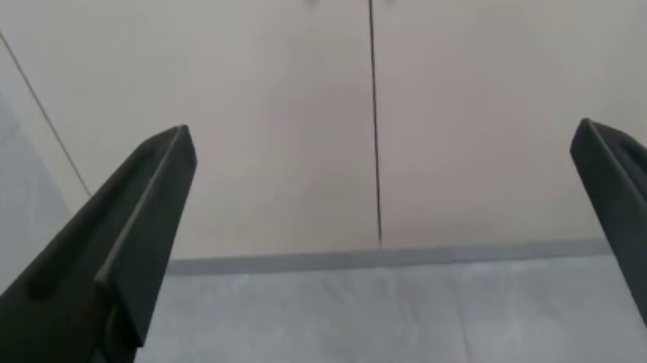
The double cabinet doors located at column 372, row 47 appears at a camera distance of 56.9cm.
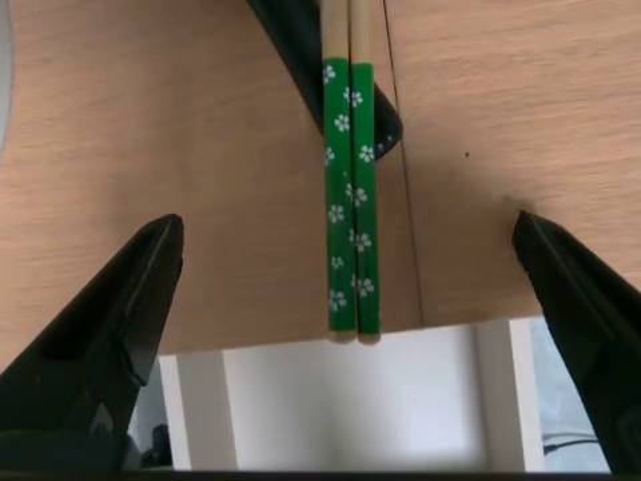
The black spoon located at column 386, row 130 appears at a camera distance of 14.6cm.
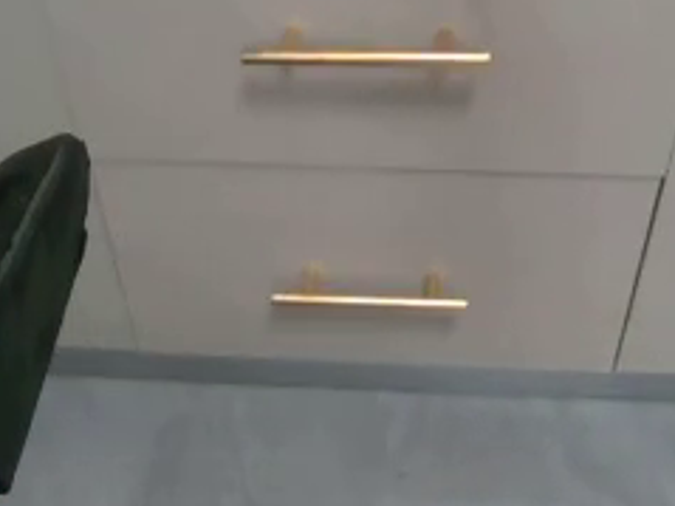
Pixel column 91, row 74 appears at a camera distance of 64.5cm.
